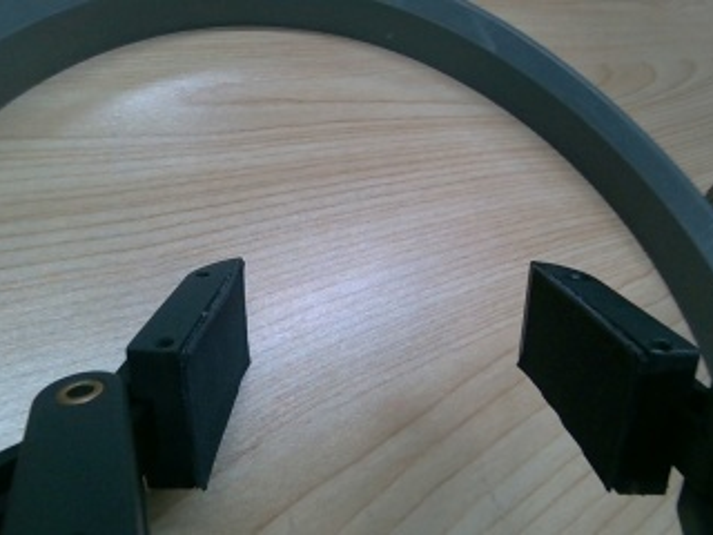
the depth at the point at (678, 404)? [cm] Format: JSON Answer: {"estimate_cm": 6.6}
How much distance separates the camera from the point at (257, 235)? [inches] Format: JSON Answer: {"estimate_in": 4.8}
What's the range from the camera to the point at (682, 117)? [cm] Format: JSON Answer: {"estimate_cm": 25.1}
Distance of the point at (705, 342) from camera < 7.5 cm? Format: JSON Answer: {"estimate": false}
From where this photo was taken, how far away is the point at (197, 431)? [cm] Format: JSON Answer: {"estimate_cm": 6.6}
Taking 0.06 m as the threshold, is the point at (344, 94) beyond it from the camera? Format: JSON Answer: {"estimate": true}
